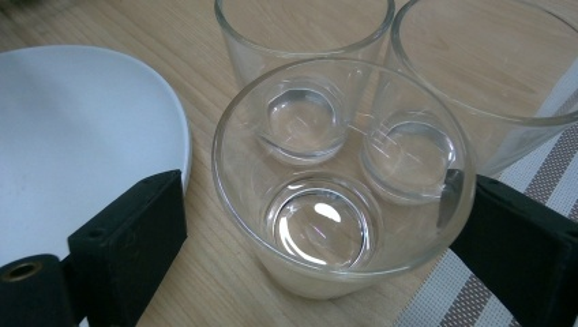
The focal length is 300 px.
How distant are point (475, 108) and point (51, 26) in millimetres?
324

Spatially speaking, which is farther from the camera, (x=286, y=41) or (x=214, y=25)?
(x=214, y=25)

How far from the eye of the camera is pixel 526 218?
0.214 feet

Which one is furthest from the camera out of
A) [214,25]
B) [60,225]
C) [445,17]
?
[214,25]

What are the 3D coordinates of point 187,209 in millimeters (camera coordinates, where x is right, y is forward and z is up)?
(-56, 164, -26)

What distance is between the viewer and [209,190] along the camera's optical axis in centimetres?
17.0

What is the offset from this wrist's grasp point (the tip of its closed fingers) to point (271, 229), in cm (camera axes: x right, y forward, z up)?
(-1.7, 4.5, -2.9)

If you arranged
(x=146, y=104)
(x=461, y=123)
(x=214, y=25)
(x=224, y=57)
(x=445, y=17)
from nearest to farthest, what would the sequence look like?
(x=461, y=123)
(x=445, y=17)
(x=146, y=104)
(x=224, y=57)
(x=214, y=25)

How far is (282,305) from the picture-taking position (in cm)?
13.9

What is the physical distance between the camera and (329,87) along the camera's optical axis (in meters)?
0.118

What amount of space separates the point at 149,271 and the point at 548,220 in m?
0.091

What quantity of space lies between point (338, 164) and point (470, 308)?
9.6 centimetres

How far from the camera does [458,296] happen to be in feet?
0.458

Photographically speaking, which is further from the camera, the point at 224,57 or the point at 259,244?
the point at 224,57

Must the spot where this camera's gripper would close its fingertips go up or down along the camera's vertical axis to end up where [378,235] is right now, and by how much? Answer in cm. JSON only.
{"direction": "down", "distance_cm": 3.1}

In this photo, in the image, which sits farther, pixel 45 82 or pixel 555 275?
pixel 45 82

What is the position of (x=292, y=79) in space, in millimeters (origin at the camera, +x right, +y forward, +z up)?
(2, 106, 30)

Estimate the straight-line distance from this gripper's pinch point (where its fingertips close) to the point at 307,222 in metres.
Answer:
0.053

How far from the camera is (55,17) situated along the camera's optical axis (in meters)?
0.260

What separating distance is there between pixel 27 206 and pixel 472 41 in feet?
0.786

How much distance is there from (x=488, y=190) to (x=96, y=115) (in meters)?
0.211

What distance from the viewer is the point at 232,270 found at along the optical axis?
0.483 ft

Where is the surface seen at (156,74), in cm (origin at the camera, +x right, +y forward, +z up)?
(-8.2, 18.4, 5.6)

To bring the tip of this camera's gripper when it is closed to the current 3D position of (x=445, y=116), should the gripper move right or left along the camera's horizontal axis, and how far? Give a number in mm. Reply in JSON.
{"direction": "right", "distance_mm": 39}

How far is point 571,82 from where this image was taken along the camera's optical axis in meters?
0.109

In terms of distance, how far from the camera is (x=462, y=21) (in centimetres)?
13.0

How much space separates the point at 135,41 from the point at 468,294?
0.933 ft
